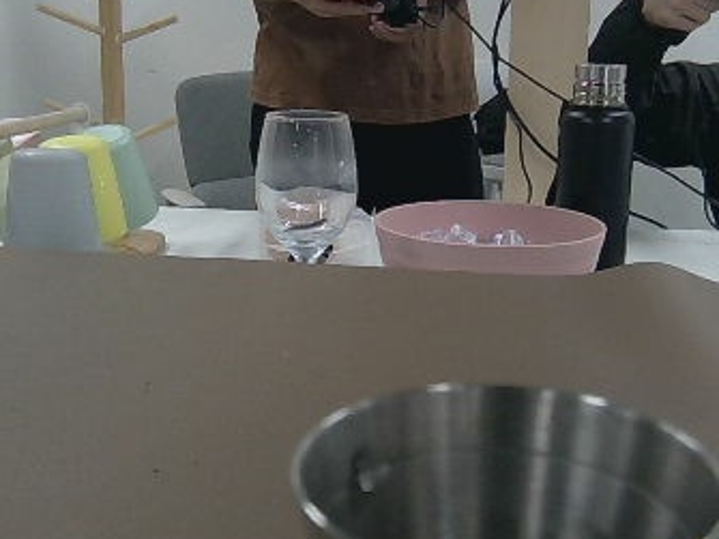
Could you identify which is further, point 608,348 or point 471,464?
point 608,348

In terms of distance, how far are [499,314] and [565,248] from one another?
231mm

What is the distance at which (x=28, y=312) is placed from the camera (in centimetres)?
55.7

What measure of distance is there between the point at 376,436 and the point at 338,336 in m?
0.398

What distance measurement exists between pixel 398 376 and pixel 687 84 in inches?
48.75

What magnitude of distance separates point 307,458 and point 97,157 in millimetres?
759

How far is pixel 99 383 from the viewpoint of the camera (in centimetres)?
45.6

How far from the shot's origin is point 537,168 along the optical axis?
47.68 inches

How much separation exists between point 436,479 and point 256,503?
225mm

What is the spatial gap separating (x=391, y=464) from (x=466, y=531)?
0.015 metres

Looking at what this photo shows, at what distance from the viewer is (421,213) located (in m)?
0.924

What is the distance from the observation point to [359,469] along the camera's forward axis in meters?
0.126

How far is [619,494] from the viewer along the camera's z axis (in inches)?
4.92

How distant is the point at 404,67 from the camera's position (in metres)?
1.593

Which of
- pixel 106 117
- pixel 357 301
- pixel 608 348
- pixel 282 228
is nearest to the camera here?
pixel 608 348

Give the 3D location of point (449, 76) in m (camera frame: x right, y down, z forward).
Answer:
(0.148, -0.317, 1.630)

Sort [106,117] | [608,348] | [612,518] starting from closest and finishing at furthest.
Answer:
[612,518] < [608,348] < [106,117]

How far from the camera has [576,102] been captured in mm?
936

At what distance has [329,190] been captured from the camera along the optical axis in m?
0.726

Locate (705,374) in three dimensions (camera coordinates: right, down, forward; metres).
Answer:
(0.164, 0.050, 0.473)

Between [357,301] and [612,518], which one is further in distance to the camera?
[357,301]

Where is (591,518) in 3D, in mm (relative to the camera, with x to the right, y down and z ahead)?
(30, 32, 128)

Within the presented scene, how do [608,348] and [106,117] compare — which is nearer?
[608,348]
